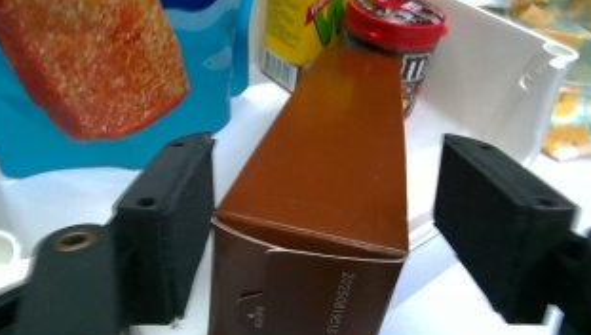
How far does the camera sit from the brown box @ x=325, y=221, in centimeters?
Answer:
8.6 cm.
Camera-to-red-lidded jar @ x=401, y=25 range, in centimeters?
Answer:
Maybe 24.6 cm.
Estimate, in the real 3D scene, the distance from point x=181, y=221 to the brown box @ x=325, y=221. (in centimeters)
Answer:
My estimate is 2.9 cm.
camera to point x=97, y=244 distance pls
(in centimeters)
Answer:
That's 6.8 cm.
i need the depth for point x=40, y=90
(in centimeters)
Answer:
Roughly 18.8 cm from the viewpoint.
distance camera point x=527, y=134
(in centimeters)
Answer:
Point x=527, y=134 sits about 24.0 cm away.
